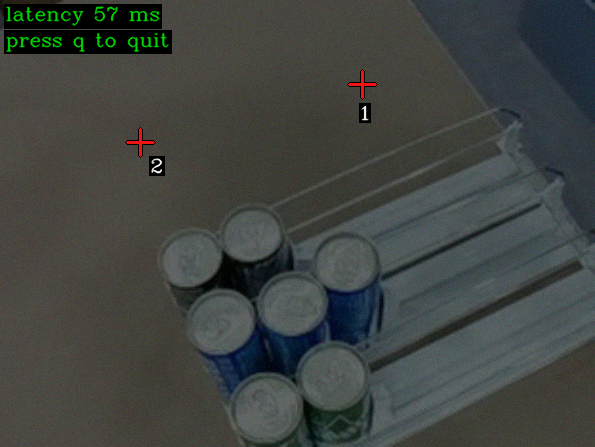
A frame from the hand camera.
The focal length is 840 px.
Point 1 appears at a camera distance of eighty-nine centimetres.
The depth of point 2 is eighty-eight centimetres.
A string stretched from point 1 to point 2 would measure twenty-four centimetres.
